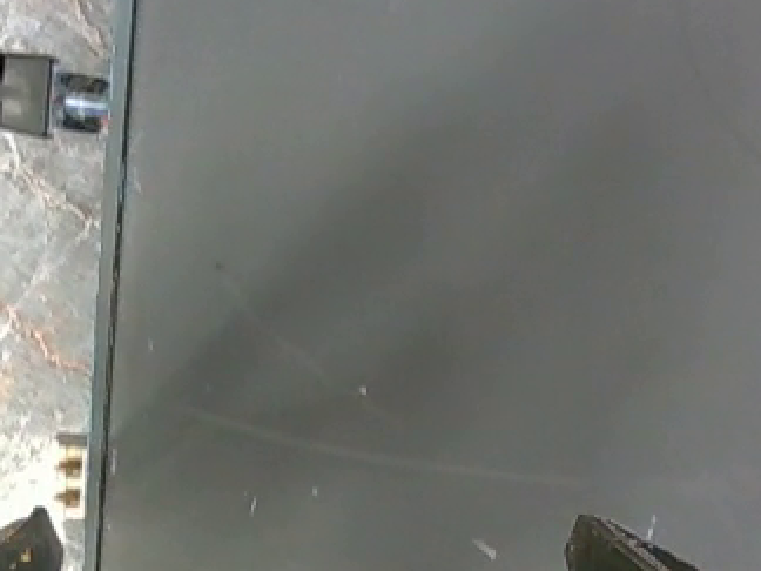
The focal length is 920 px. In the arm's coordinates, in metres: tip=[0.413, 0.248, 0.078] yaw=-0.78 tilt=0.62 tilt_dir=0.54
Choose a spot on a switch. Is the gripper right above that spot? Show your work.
Switch: at (517, 318)
Spot straight below the gripper: (291, 490)
Error right in the image ≈ 0.043 m
Error up in the image ≈ 0.031 m
Image right, in the arm's axes = (cos(yaw), sin(yaw)) = (cos(-0.78), sin(-0.78)) = (0.711, -0.703)
Image up, in the arm's axes = (-sin(yaw), cos(yaw)) = (0.703, 0.711)
Move = error right × image right + error up × image up = 0.043 × (0.711, -0.703) + 0.031 × (0.703, 0.711) = (0.052, -0.008) m
New position = tip + move = (0.413, 0.248) + (0.052, -0.008) = (0.465, 0.240) m
Length of the move = √(0.052² + (-0.008)²) = 0.053 m
Lined up (within 0.02 m)? 0.053 ≥ 0.02, so no
